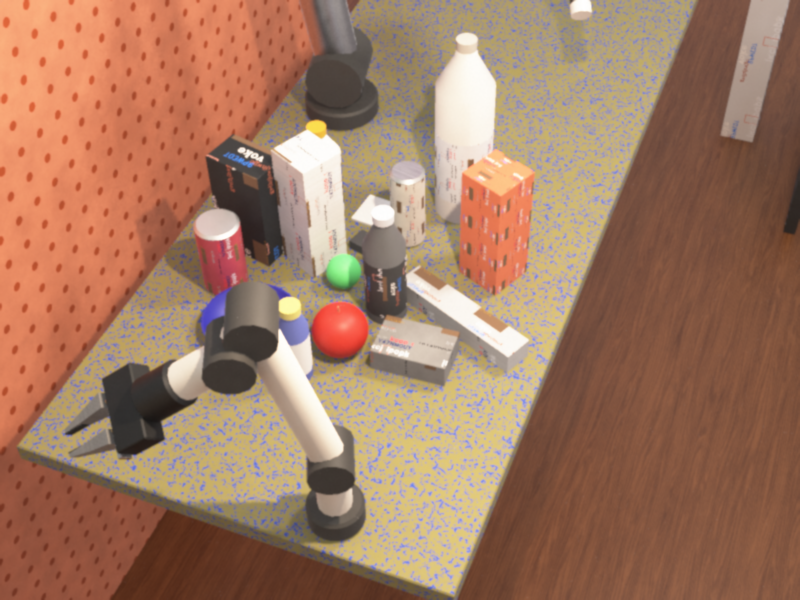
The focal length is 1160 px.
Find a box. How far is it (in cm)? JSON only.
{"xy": [466, 319], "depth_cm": 163.5}
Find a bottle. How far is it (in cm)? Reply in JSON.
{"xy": [461, 123], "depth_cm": 168.3}
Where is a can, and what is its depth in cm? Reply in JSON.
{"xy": [408, 200], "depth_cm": 171.5}
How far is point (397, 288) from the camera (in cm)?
163.1
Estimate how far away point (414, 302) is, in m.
1.693
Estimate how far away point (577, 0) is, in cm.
167.8
